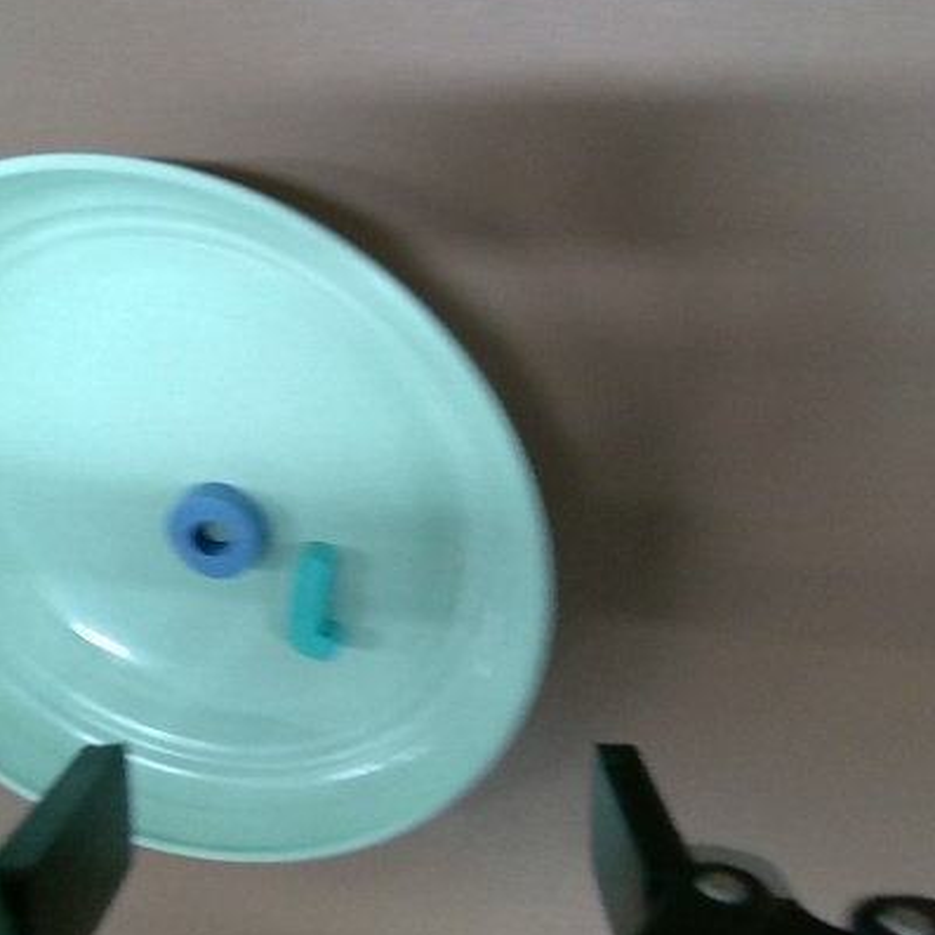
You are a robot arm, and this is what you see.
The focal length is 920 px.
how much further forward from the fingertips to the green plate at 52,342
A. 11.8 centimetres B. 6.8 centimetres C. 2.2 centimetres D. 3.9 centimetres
B
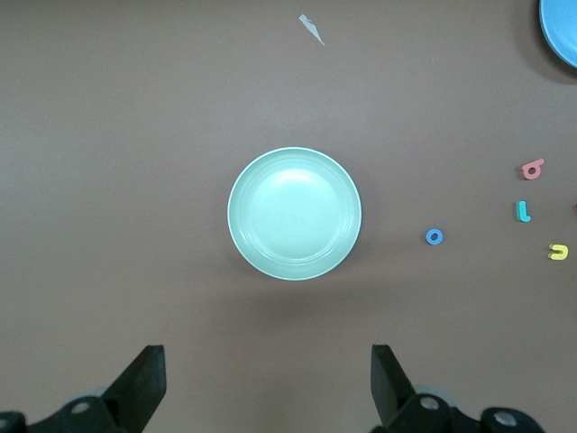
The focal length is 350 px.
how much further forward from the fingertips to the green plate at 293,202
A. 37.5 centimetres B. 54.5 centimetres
A
